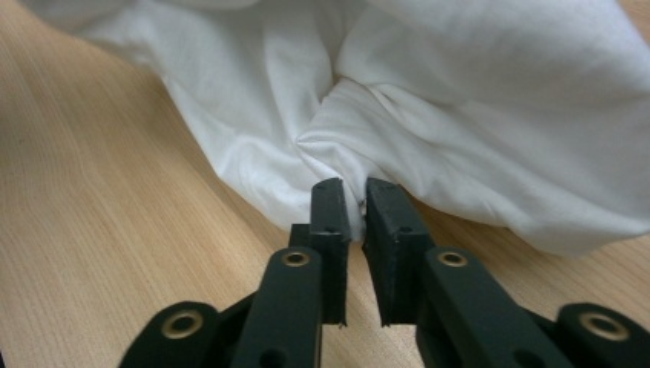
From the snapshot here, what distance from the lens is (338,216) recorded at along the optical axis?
3.08 inches

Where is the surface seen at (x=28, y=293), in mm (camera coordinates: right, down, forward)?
(-127, 47, 143)

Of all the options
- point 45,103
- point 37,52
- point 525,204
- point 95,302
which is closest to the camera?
point 525,204

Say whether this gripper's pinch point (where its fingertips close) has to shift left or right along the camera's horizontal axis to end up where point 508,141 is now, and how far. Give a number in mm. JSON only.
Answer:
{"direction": "right", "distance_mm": 39}

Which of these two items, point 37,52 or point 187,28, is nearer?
point 187,28

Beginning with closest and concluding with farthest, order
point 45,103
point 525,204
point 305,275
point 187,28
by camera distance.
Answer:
point 305,275 < point 525,204 < point 187,28 < point 45,103

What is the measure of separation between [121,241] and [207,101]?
82mm

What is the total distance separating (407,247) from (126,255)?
0.14m

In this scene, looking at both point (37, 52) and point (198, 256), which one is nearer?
point (198, 256)

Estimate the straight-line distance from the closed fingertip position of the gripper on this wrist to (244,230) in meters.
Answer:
0.07

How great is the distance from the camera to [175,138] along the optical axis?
186 mm

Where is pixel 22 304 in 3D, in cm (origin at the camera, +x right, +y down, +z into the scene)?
(-12.8, 5.1, 14.0)

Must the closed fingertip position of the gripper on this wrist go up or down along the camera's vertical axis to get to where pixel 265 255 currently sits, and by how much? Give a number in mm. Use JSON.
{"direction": "down", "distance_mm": 25}

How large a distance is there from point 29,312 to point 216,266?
78 millimetres

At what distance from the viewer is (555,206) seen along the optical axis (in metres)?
0.09

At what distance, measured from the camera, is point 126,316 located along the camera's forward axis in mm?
136

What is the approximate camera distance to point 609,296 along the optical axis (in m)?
0.14

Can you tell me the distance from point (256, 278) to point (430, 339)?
0.307ft

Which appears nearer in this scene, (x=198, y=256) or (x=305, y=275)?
(x=305, y=275)

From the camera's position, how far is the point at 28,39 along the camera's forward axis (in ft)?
0.78

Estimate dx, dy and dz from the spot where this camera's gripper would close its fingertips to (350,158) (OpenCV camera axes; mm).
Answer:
(-1, -14, -13)

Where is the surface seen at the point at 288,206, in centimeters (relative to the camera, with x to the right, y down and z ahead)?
(-1.1, 0.7, 10.6)

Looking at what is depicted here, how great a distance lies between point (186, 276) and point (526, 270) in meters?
0.15

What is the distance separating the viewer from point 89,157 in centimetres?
18.1

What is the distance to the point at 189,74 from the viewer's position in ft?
0.41

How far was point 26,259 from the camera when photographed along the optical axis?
0.15m

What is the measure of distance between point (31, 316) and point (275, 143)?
0.13m
